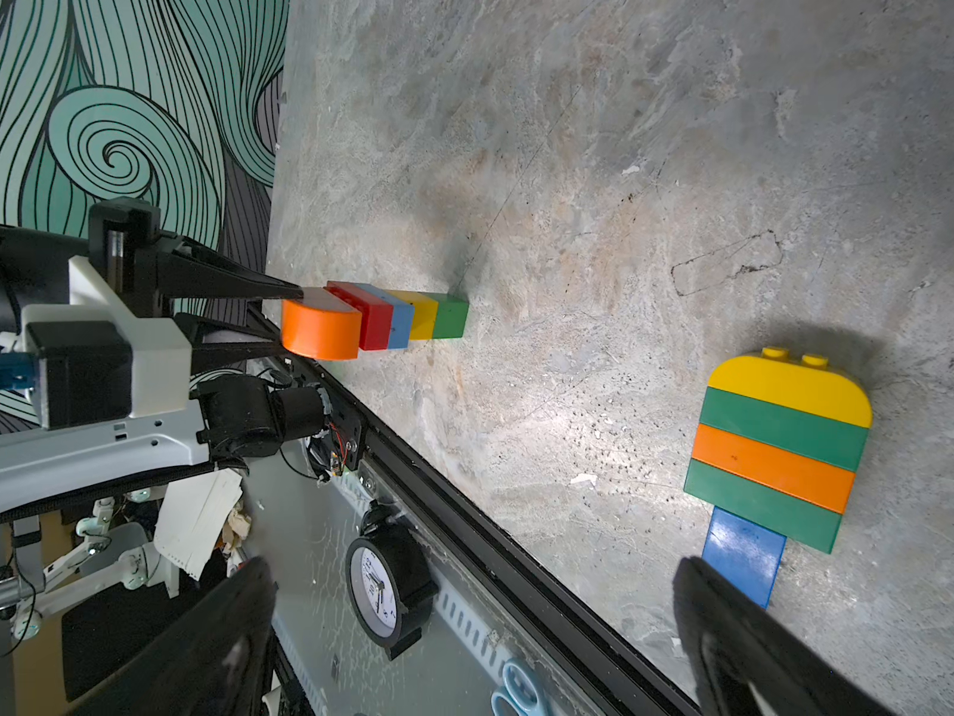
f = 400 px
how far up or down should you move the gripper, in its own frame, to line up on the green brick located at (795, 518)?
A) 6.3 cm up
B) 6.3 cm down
B) 6.3 cm down

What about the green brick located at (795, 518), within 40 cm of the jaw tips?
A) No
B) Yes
B) Yes

